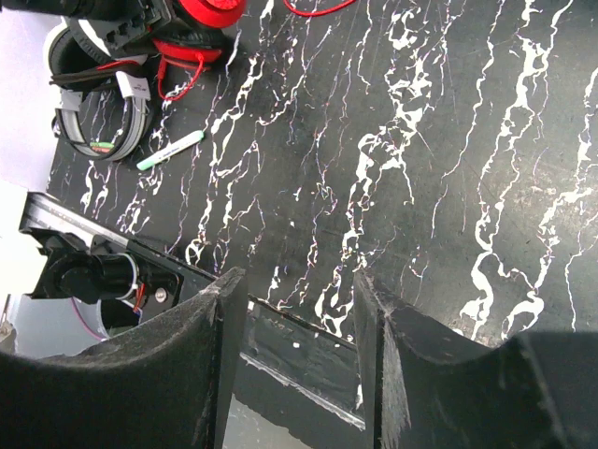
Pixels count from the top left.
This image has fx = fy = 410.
How far back from the lens is the point at [391, 55]? Measure in m. Tell me briefly. The depth of the point at [391, 55] is 0.424 metres.
Camera-to-point at [447, 104] range? Measure in m. Answer in a sentence. Measured from the camera, the point at [447, 104] is 0.391 metres away.
Estimate the distance between the camera and the point at [300, 269]. Measure in m. Answer in a sentence. The distance from the camera to the point at [300, 269] is 0.460 metres.
